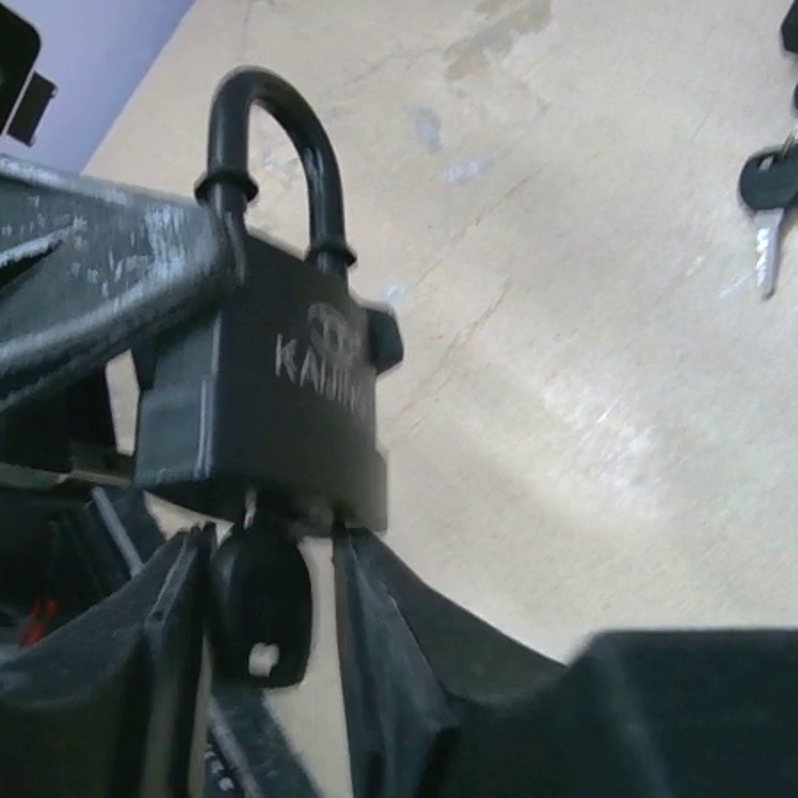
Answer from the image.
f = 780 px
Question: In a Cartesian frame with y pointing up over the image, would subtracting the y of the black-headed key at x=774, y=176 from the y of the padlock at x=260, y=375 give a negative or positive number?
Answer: negative

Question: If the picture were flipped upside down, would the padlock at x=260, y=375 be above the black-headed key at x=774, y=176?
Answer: yes

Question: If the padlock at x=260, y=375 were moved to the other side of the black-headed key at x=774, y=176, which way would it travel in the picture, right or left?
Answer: right

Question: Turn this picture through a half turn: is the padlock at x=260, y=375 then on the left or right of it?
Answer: right

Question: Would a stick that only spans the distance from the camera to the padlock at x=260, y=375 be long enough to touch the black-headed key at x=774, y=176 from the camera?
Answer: no

